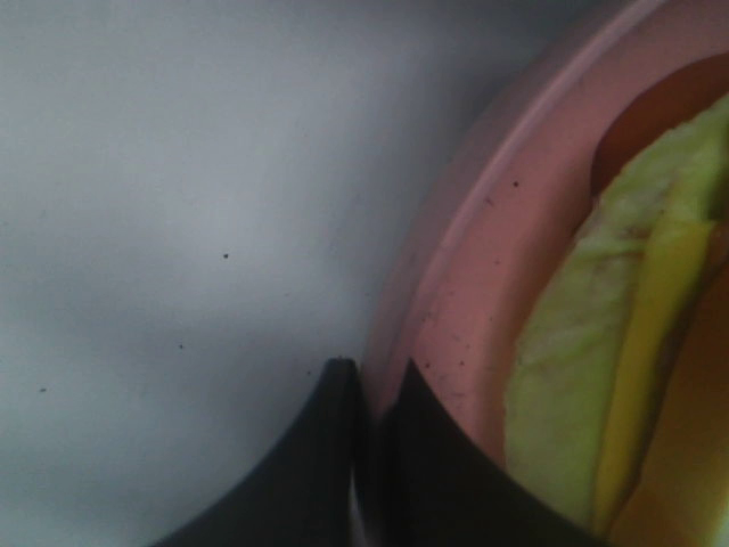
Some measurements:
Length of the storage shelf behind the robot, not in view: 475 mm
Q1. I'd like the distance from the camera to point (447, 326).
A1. around 0.115 m

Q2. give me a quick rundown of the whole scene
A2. A close, slightly blurry view shows part of a pink dish on a pale greyish surface. On the dish are layered food-like items in green, yellow and orange-brown. Dark pointed gripper tips reach in from the bottom.

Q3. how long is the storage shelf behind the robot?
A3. The storage shelf behind the robot is 475 mm long.

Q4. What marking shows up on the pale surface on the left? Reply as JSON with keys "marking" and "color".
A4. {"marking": "scattered small specks", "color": "dark"}

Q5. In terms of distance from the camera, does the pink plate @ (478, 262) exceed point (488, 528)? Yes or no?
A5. yes

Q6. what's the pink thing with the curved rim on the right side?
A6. a pink plate or dish

